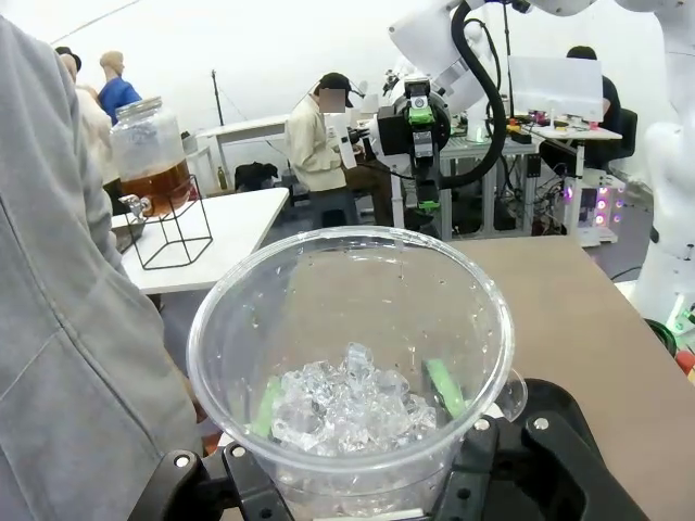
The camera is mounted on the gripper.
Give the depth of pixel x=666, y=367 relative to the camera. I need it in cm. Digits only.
40.5

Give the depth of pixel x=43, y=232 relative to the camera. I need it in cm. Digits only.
24.4

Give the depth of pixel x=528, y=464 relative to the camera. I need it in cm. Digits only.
9.5

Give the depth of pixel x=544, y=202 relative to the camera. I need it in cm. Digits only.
241.3

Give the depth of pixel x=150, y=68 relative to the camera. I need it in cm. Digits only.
302.9

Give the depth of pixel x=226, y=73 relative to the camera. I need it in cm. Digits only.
308.6

